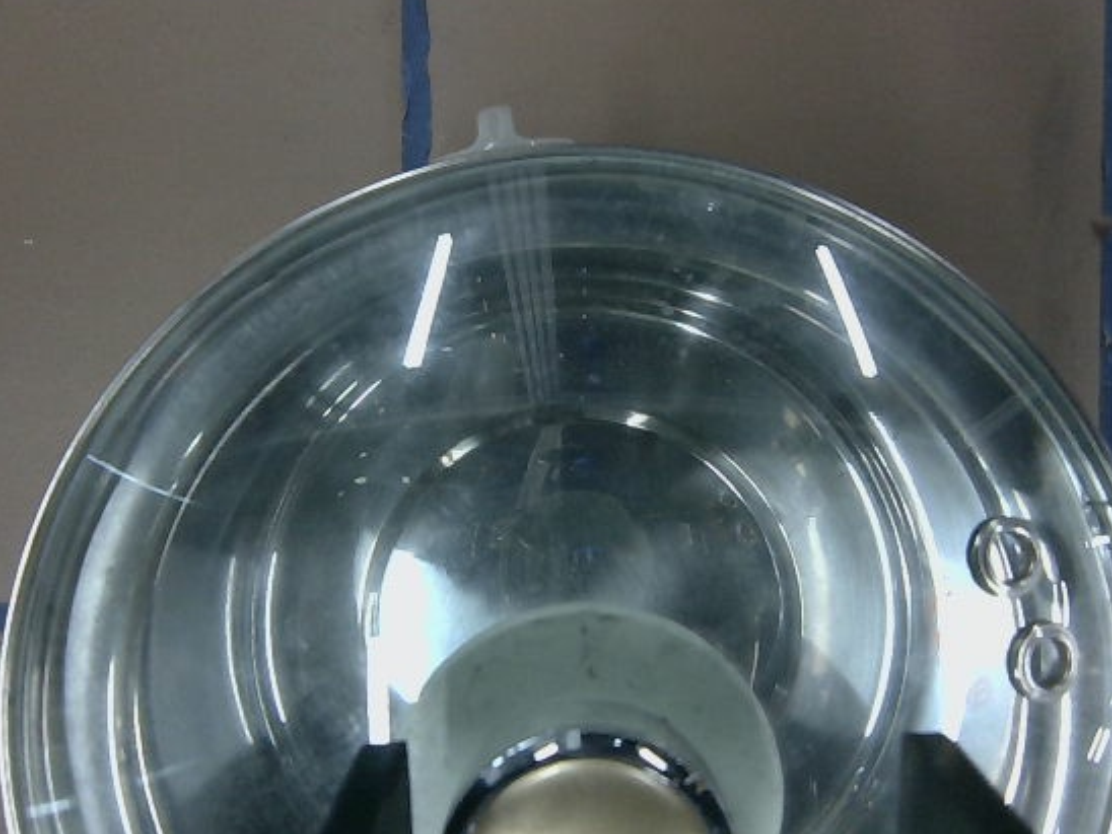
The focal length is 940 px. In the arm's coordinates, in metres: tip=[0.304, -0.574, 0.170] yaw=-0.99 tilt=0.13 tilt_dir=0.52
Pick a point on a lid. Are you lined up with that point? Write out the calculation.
Lid: at (753, 528)
Where the gripper would land: (649, 768)
Gap right in the image ≈ 0.042 m
Gap up in the image ≈ 0.029 m
Image right, in the arm's axes = (cos(yaw), sin(yaw)) = (cos(-0.99), sin(-0.99)) = (0.549, -0.836)
Image up, in the arm's axes = (-sin(yaw), cos(yaw)) = (0.836, 0.549)
Move = gap right · image right + gap up · image up = 0.042 · (0.549, -0.836) + 0.029 · (0.836, 0.549) = (0.047, -0.019) m
New position = tip + move = (0.304, -0.574) + (0.047, -0.019) = (0.351, -0.593) m
Length of the move = √(0.047² + (-0.019)²) = 0.051 m
Lined up (within 0.02 m)? 0.051 ≥ 0.02, so no
